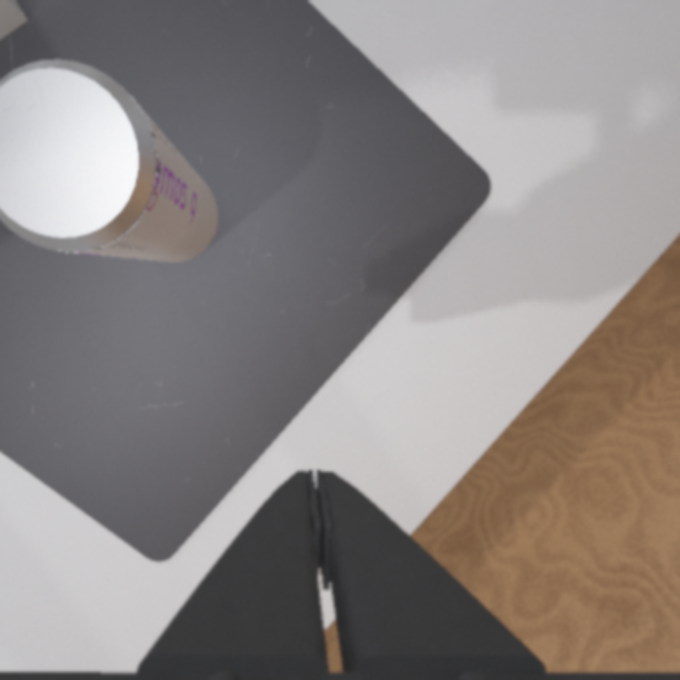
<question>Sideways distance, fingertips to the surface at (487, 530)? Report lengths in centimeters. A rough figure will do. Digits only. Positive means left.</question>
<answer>-17</answer>
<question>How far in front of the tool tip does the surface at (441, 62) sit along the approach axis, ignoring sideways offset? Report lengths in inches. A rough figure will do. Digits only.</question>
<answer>6</answer>
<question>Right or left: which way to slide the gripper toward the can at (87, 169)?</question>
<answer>left</answer>
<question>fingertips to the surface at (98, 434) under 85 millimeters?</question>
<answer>no</answer>
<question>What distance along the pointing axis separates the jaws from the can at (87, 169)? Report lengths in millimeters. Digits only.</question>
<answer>17</answer>
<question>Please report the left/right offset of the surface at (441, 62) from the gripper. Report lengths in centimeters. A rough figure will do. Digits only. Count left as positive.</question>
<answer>-8</answer>
